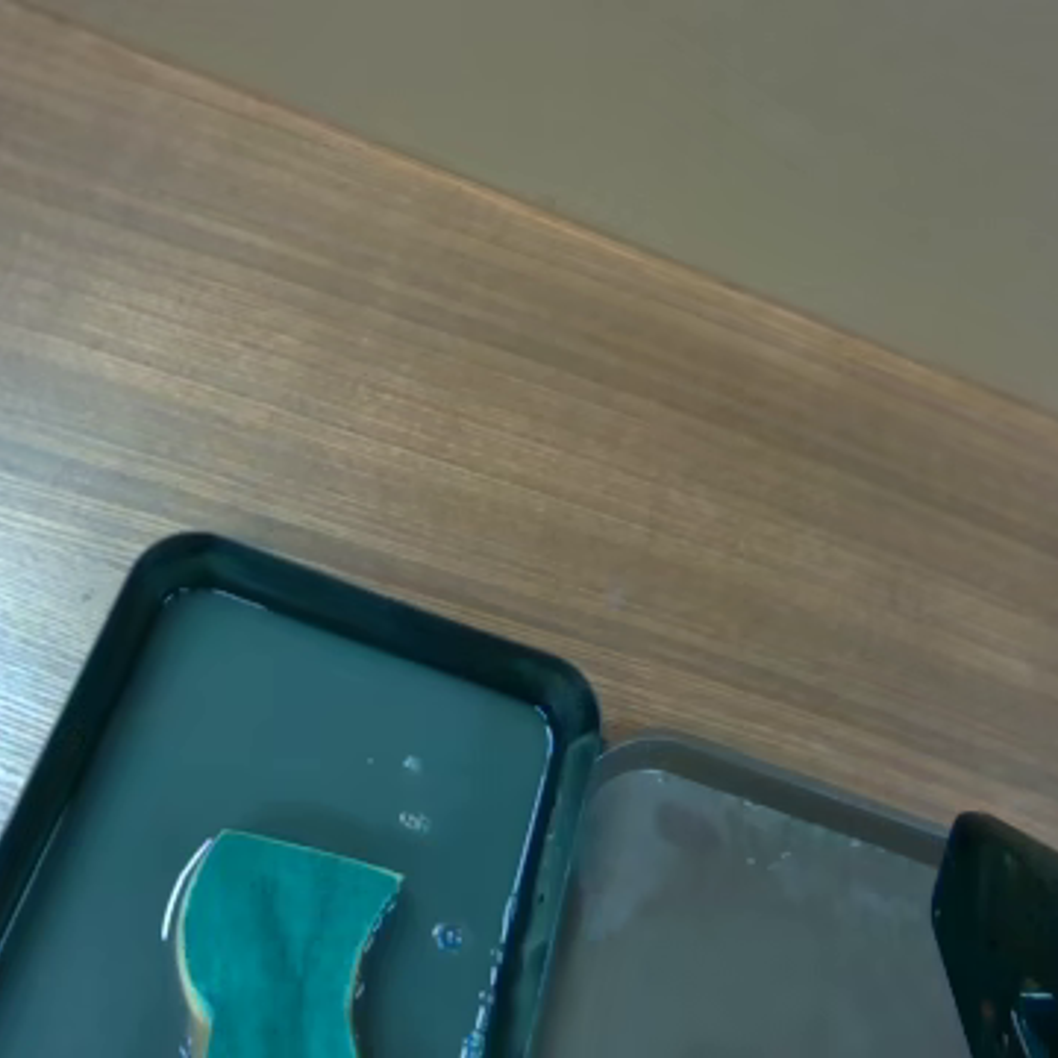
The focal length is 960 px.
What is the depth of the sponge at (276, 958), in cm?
32.2
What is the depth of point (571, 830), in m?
0.37
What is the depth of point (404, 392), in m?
0.46
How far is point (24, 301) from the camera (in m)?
0.44
